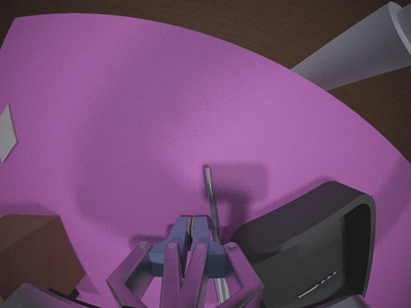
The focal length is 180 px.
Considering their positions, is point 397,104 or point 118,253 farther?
point 397,104

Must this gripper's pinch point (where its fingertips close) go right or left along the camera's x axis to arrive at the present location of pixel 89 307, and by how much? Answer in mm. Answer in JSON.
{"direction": "left", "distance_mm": 34}

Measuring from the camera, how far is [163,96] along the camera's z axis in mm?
122

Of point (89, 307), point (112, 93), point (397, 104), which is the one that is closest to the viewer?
point (89, 307)

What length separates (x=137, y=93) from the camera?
12.1 centimetres

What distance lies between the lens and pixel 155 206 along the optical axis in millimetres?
130

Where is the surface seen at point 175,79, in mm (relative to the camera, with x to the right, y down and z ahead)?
(-21, -52, 120)

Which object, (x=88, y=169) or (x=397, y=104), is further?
(x=397, y=104)

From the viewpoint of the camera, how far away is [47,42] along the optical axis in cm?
11.3

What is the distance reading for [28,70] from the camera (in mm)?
116

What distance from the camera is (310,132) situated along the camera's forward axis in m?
0.124

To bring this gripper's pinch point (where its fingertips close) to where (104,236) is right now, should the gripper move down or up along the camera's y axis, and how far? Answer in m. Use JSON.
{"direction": "down", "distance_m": 0.020}

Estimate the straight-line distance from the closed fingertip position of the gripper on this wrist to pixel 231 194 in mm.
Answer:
37

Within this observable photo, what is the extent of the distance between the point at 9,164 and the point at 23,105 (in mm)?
75

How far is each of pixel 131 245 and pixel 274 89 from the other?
0.168 metres

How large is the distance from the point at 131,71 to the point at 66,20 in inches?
4.34

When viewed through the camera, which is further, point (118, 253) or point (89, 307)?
point (118, 253)

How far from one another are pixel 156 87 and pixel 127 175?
6.8 cm

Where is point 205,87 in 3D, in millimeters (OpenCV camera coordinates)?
(0, -46, 121)

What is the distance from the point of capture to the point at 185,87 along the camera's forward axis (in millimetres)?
121

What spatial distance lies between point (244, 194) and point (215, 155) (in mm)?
36

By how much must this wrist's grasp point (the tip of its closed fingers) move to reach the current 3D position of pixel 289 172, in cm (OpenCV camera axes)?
(7.2, -3.9, 0.4)

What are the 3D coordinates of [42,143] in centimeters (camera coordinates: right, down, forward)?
(-15.3, -1.0, 12.5)

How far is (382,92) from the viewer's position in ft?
3.064

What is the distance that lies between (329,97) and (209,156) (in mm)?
109

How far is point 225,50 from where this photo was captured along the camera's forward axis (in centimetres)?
11.8

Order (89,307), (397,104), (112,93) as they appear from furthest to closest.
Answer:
(397,104)
(112,93)
(89,307)
